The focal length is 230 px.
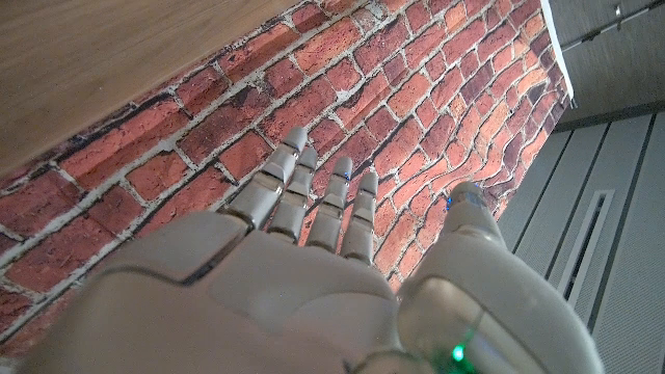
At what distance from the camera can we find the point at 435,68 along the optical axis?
69.8 centimetres

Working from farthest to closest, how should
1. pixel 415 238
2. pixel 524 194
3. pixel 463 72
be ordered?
pixel 524 194 > pixel 463 72 > pixel 415 238

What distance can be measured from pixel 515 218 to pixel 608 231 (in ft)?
1.383

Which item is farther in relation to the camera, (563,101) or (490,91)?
(563,101)

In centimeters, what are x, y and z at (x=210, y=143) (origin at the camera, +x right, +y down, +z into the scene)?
(-23.9, -9.0, 43.7)

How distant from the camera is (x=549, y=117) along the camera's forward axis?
0.951 meters

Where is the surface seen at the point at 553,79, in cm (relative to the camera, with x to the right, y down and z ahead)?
(90.3, -44.5, 96.1)

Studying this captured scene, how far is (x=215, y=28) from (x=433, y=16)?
60.4 cm

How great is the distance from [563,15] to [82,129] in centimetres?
236.5

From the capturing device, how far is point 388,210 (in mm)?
644

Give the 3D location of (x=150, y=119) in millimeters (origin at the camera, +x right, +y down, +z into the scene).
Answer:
(-339, -126, 420)

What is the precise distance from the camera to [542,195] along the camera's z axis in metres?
1.606

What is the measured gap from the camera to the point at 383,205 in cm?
63.5

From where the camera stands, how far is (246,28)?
17.99 inches

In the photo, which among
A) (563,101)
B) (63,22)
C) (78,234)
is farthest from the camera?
(563,101)

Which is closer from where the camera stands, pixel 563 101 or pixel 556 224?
pixel 563 101

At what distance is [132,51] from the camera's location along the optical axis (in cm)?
30.0

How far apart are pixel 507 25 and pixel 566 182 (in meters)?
1.303

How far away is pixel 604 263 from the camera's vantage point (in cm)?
117.3

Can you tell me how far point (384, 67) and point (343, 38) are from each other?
0.421 feet

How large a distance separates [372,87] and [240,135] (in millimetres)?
338

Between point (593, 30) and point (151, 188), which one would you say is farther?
point (593, 30)

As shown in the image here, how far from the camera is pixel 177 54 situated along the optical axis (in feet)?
1.205
